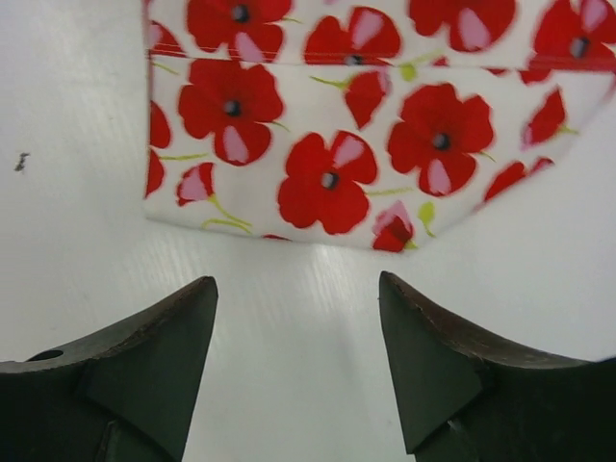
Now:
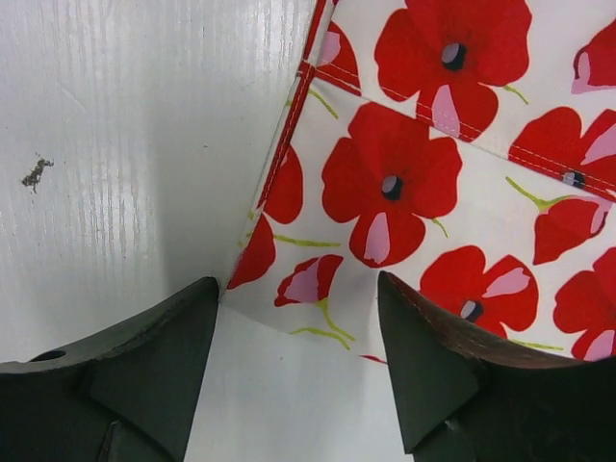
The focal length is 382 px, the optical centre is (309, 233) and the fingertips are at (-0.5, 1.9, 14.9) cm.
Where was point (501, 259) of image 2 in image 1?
[334, 135]
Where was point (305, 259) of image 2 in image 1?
[186, 168]
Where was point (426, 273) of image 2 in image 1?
[287, 163]
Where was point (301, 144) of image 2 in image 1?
[158, 98]
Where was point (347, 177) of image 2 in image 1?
[197, 109]
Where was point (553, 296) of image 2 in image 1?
[385, 150]
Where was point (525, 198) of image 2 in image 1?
[328, 86]
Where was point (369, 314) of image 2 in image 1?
[253, 202]
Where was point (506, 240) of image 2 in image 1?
[331, 119]
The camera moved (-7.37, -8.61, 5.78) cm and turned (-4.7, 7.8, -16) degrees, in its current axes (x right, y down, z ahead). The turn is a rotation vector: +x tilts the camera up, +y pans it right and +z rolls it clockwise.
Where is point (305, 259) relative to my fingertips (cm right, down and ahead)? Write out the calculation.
Match in image 1: (186, 168)
Lens distortion: small
Corrected for the turn = (186, 168) rotated by (4.7, -7.8, 16) degrees = (152, 90)
Disparity in y = 90 − 259 = -169 px
Pixels from centre = 90 − 233 = -143 px
Depth = (focal length × move down − pixels from centre × move ahead) ÷ disparity = (382 × (-8.61) − (-143) × 5.78) ÷ (-169) = (-3289.02 − (-826.54)) ÷ (-169) = -2462.48 ÷ (-169) = 14.6 cm
Right of the camera = (x − centre x) × depth ÷ focal length = (305 − 309) × 14.6 ÷ 382 = -0.2 cm
Down from the camera = (y − centre y) × depth ÷ focal length = (259 − 233) × 14.6 ÷ 382 = 1.0 cm
From the fingertips = (right, down, depth) − fingertips = (-0.2, 1.0, 14.6) − (-0.5, 1.9, 14.9) = (0.3, -0.9, -0.3) cm
If I closed now, would that point be between the fingertips? maybe
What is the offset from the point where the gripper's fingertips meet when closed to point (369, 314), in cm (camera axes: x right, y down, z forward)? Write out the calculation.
Match in image 1: (253, 202)
Lens distortion: small
Corrected for the turn = (253, 202) rotated by (4.7, -7.8, 16) degrees = (214, 147)
Disparity in y = 147 − 314 = -167 px
Pixels from centre = 147 − 233 = -86 px
Depth = (focal length × move down − pixels from centre × move ahead) ÷ disparity = (382 × (-8.61) − (-86) × 5.78) ÷ (-167) = (-3289.02 − (-497.08)) ÷ (-167) = -2791.94 ÷ (-167) = 16.7 cm
Right of the camera = (x − centre x) × depth ÷ focal length = (369 − 309) × 16.7 ÷ 382 = 2.6 cm
Down from the camera = (y − centre y) × depth ÷ focal length = (314 − 233) × 16.7 ÷ 382 = 3.5 cm
From the fingertips = (right, down, depth) − fingertips = (2.6, 3.5, 16.7) − (-0.5, 1.9, 14.9) = (3.1, 1.6, 1.8) cm
If I closed now, would that point be between the fingertips? no
